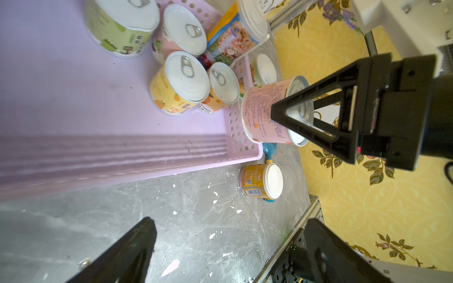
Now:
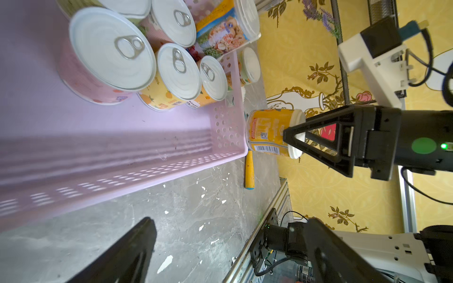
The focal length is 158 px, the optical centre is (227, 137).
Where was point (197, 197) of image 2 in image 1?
[209, 202]
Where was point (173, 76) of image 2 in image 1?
[181, 81]
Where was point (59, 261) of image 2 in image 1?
[71, 243]
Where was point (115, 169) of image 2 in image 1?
[128, 164]
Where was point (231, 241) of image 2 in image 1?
[247, 257]
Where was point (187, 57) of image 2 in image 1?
[195, 63]
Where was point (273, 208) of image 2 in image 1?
[301, 228]
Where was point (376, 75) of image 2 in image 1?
moved
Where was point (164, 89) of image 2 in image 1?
[172, 92]
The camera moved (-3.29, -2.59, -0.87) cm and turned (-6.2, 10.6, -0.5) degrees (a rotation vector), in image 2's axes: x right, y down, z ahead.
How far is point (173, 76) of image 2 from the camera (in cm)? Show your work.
In image 1: (181, 81)
Lens distortion: small
Corrected for the turn = (181, 81) rotated by (6.2, -10.6, 0.5) degrees = (144, 55)
Parallax in x = 144 − 173 = -29 px
Pixels from centre = 144 − 227 = -83 px
Depth = (focal length × move right − pixels from centre × move ahead) ÷ parallax = (158 × (-3.29) − (-83) × (-0.87)) ÷ (-29) = (-519.82 − 72.21) ÷ (-29) = -592.03 ÷ (-29) = 20.4 cm
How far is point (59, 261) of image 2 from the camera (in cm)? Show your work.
In image 1: (71, 243)
Lens distortion: small, but non-square pixels can throw off triangulation
Estimated depth ≈ 15.2 cm
